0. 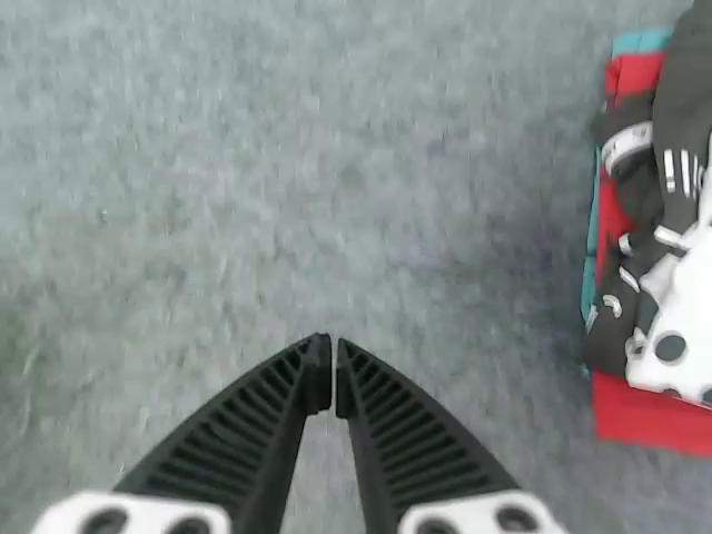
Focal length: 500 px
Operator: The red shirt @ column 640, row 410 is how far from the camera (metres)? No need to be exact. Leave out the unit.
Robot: 0.20
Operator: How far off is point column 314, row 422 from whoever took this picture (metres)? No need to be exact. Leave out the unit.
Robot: 0.24
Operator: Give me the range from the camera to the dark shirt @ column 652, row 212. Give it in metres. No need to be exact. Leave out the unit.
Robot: 0.20
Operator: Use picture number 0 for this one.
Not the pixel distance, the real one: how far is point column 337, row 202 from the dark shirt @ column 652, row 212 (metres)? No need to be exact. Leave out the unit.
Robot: 0.14
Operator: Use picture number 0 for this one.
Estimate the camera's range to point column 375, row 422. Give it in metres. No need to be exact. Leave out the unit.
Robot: 0.10
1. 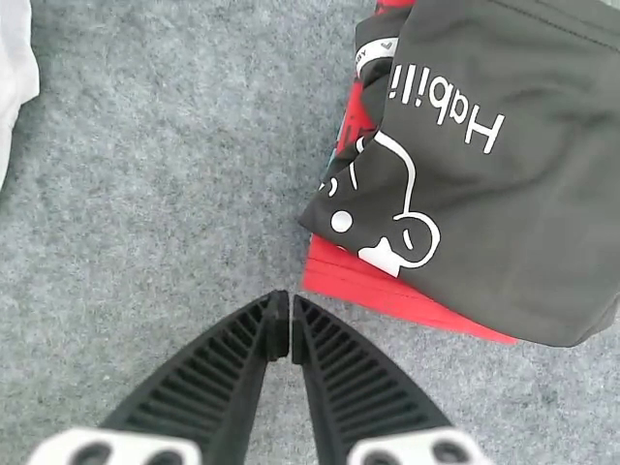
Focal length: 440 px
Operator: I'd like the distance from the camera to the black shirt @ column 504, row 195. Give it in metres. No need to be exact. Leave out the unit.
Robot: 0.21
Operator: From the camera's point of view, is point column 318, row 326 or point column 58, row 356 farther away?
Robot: point column 58, row 356
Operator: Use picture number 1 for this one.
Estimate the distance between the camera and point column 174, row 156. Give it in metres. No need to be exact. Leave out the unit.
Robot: 0.24
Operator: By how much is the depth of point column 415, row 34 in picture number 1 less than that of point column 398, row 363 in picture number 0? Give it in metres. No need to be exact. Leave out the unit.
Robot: 0.05
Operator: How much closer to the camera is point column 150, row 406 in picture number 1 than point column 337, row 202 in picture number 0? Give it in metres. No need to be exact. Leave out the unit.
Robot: 0.18
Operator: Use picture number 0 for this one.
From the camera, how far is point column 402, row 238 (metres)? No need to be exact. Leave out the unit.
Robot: 0.26
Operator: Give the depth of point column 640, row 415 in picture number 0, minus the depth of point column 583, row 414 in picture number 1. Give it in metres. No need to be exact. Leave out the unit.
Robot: -0.11
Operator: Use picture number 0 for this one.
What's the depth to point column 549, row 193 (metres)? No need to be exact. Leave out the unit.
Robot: 0.26
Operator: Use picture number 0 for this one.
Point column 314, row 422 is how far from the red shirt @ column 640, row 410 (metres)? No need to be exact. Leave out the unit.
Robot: 0.14
